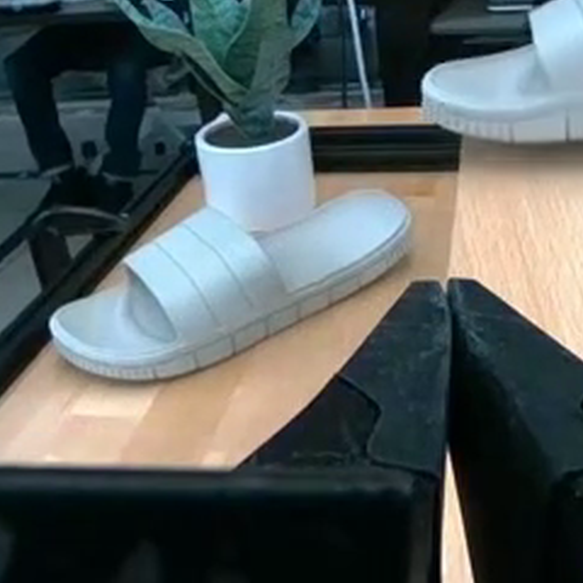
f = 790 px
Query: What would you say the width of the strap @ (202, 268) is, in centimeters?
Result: 7.1 cm
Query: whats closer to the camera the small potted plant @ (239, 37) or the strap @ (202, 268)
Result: the strap
